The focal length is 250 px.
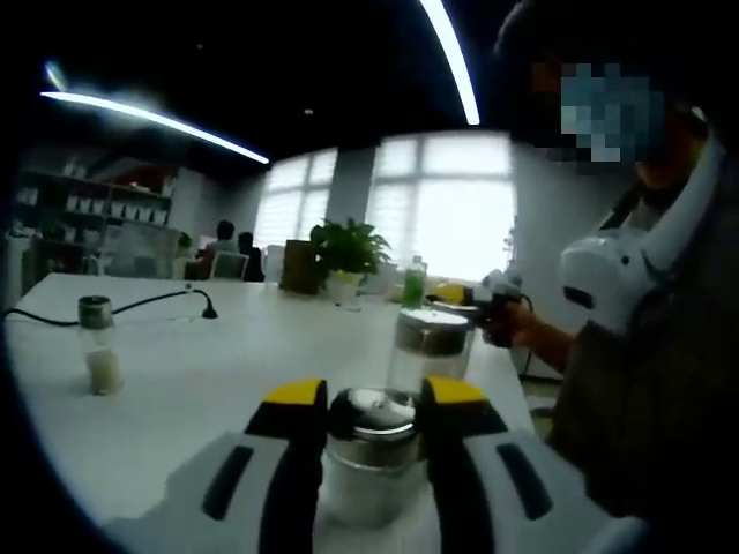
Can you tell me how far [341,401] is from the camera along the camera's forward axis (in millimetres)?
103

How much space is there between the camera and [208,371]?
232mm

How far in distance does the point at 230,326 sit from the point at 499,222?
2501 millimetres

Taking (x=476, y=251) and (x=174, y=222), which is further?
(x=174, y=222)

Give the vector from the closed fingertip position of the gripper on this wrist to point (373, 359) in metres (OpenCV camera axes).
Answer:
(-0.001, 0.098, 0.277)

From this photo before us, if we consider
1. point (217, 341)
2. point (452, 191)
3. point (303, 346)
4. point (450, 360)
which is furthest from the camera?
point (452, 191)

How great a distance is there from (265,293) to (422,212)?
6.965 feet

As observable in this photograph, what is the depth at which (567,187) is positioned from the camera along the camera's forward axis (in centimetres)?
186.9

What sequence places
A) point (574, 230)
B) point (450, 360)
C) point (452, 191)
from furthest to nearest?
point (452, 191) → point (574, 230) → point (450, 360)

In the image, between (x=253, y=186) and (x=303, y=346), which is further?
(x=253, y=186)

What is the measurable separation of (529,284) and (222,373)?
2514 mm

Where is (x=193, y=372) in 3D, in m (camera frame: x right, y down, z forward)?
(-0.223, 0.120, 0.215)

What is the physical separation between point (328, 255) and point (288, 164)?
11.435ft

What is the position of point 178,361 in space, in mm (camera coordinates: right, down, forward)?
(-258, 115, 221)

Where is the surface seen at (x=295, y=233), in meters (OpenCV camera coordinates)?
(-1.220, -0.609, 3.483)

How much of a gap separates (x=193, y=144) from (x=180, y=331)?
5136mm

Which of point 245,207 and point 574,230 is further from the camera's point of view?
point 245,207

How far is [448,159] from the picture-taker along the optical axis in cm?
252.6

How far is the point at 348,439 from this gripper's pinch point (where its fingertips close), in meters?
0.046

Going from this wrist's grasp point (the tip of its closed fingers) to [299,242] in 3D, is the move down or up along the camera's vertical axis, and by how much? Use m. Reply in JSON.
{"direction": "up", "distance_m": 0.201}

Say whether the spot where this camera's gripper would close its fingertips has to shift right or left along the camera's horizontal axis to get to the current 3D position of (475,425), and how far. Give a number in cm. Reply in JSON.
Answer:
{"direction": "right", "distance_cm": 3.6}

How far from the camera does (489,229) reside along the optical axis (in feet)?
7.524

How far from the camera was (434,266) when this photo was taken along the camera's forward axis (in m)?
2.546

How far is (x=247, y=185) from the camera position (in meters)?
4.210

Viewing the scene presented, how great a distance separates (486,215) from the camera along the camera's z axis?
231.1 centimetres

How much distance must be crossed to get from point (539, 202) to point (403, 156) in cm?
172.6

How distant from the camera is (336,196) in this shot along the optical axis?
122.98 inches
